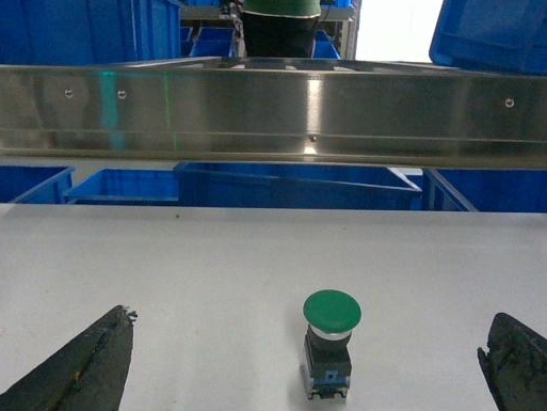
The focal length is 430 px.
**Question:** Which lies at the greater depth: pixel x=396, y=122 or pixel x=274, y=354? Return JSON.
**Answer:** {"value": "pixel x=396, y=122"}

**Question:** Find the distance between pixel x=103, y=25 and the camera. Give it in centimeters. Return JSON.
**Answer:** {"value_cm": 91}

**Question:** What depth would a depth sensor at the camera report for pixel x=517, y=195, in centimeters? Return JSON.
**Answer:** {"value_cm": 104}

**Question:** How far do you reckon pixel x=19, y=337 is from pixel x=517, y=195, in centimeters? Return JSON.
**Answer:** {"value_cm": 106}

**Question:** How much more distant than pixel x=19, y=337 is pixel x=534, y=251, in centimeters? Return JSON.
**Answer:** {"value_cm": 14}

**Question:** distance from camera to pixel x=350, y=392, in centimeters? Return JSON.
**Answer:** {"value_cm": 31}

